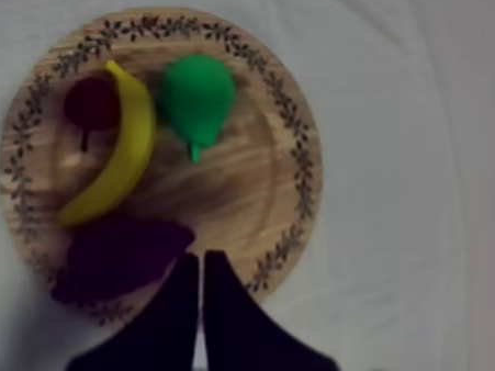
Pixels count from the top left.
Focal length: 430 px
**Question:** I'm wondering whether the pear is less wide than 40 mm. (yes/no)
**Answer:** no

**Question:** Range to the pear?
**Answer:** That's 355 mm.

